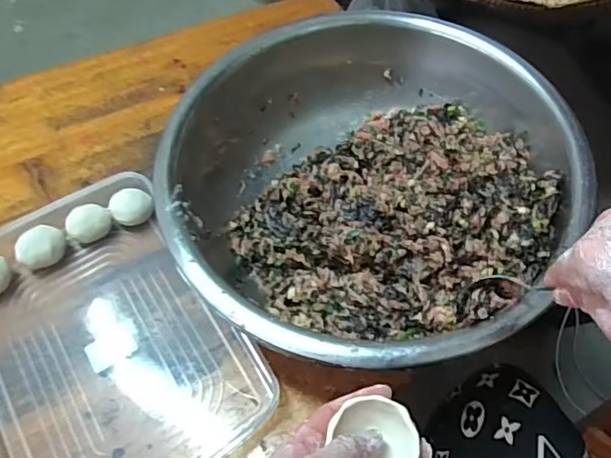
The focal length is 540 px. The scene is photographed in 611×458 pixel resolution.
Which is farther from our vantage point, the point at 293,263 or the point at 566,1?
the point at 566,1

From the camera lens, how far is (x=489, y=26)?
135.0 cm

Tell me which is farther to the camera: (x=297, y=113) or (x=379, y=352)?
(x=297, y=113)

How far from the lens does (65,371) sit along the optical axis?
1.749ft

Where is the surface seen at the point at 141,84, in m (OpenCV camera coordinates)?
(-0.206, -0.186, 0.711)

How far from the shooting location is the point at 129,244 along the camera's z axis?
0.595 metres

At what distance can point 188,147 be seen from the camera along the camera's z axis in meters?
0.513

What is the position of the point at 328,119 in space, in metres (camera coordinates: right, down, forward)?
(0.029, -0.132, 0.642)

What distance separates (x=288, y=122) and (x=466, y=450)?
39.1 centimetres

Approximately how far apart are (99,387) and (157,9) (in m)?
1.331

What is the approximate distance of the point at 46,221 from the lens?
0.590 m

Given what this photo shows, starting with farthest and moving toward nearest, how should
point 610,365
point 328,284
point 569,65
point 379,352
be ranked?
point 569,65, point 610,365, point 328,284, point 379,352

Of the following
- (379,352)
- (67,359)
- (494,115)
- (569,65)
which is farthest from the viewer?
(569,65)

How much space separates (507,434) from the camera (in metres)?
0.492

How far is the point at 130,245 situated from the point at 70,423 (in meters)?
0.173

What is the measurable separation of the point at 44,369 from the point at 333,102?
395 mm

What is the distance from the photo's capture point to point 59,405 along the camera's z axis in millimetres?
521

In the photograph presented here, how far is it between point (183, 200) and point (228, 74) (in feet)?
0.495

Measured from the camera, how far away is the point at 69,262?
0.582 metres

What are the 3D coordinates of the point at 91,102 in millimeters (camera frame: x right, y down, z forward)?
(-260, -159, 699)

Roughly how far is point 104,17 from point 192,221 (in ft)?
4.282

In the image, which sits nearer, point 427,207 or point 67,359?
point 427,207

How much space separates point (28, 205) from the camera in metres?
0.624
